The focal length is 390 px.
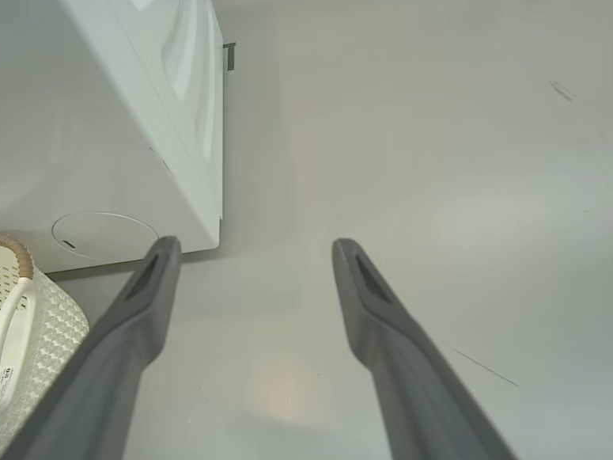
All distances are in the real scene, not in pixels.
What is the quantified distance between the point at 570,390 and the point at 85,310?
1.742 ft

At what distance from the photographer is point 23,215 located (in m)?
0.347

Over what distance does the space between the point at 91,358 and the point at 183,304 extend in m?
0.413

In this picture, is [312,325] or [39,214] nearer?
[39,214]

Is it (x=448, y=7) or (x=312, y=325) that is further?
(x=448, y=7)

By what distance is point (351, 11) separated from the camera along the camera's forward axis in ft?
2.564

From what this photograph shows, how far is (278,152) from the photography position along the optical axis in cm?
58.9

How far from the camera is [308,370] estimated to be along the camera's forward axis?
1.320 ft

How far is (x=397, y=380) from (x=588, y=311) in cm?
43.0

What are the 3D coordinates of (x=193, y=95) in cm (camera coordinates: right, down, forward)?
(-13.5, -16.1, 45.0)

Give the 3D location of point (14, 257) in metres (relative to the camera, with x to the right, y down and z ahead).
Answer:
(-0.301, 0.028, 0.354)

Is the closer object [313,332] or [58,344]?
[58,344]

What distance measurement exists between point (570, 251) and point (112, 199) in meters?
0.481

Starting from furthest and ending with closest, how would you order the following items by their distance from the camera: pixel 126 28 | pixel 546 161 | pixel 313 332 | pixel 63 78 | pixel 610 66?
pixel 610 66 > pixel 546 161 > pixel 313 332 > pixel 126 28 > pixel 63 78

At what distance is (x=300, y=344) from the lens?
0.420 meters

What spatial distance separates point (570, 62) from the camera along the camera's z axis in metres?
0.624

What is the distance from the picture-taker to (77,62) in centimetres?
23.5

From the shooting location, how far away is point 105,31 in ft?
0.796

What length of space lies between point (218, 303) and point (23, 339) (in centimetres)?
21.0

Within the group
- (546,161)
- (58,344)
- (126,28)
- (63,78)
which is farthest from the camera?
(546,161)

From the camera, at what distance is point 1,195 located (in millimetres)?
318

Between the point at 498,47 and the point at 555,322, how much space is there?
454mm

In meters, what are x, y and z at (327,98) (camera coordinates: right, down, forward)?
(0.030, -0.211, 0.644)
